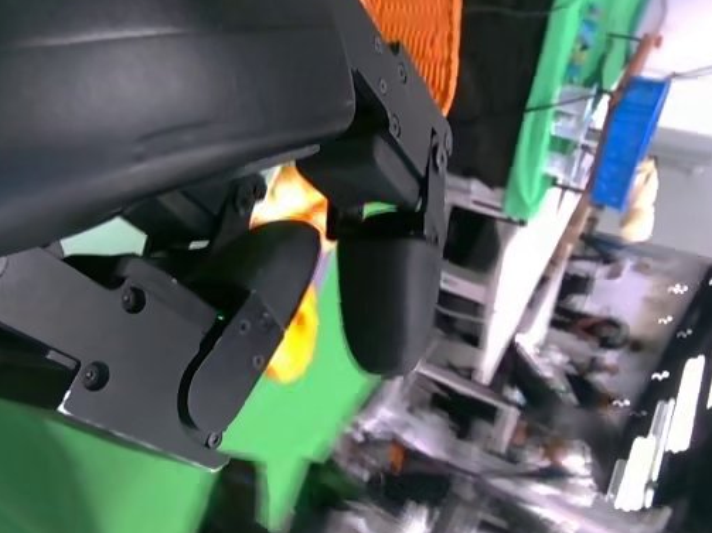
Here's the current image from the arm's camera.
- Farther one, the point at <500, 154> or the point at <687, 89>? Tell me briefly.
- The point at <687, 89> lies farther out.
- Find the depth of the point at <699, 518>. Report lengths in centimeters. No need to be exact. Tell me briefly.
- 479 centimeters from the camera.
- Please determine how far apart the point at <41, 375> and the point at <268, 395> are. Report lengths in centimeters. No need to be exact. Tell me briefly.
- ~54 centimeters
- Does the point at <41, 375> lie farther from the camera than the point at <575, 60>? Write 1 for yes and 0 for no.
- 0
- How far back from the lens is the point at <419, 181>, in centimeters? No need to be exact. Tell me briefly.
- 13 centimeters from the camera.
